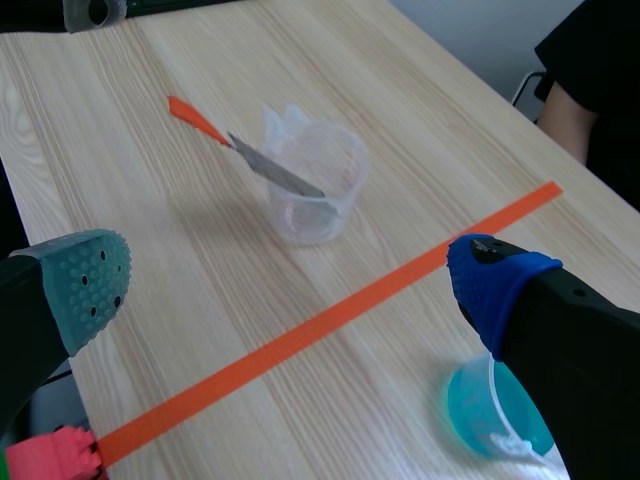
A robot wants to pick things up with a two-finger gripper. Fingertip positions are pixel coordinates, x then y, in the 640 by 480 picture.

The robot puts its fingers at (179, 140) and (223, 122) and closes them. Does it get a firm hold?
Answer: Yes

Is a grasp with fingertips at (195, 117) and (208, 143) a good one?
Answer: No

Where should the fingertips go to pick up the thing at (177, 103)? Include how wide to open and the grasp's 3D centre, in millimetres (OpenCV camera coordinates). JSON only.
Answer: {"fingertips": [[188, 138], [217, 124]], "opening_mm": 38, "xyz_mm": [-136, -119, 436]}

